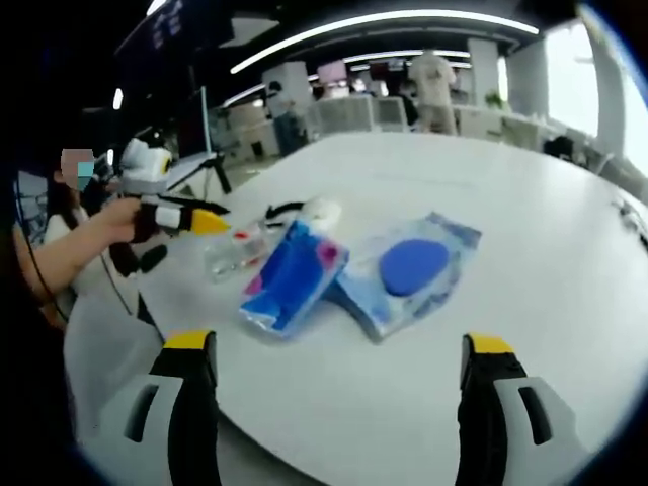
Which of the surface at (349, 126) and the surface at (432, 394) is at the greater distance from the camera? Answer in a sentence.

The more distant is the surface at (349, 126).

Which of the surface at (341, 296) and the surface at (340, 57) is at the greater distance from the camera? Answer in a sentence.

The more distant is the surface at (340, 57).

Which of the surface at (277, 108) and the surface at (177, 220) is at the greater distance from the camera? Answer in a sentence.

The more distant is the surface at (277, 108).

